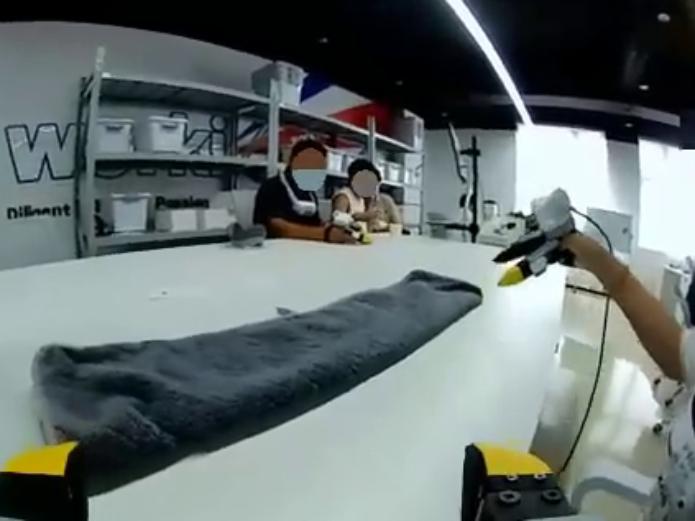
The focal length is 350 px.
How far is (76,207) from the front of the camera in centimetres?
199.5

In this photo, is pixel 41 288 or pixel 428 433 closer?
pixel 428 433

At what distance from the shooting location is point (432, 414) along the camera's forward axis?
271 mm

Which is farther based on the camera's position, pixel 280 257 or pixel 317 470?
pixel 280 257

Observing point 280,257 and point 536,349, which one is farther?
point 280,257

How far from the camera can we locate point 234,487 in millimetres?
168

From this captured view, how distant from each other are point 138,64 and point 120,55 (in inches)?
7.76

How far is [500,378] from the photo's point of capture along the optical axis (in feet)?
1.119

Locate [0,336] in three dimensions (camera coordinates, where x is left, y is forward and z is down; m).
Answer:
(0.461, 0.281, 0.092)

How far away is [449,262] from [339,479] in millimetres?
1033

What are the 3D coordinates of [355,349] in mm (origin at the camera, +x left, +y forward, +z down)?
(-9, 344, 89)

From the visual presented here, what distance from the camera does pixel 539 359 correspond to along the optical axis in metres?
0.396

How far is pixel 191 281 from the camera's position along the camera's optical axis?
658 mm

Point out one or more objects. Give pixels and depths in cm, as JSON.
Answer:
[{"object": "long grey towel", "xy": [248, 370], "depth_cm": 27.8}]

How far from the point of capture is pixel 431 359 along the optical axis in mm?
386

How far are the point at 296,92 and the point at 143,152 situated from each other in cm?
159.3

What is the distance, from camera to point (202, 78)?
106.95 inches

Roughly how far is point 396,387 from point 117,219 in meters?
2.267
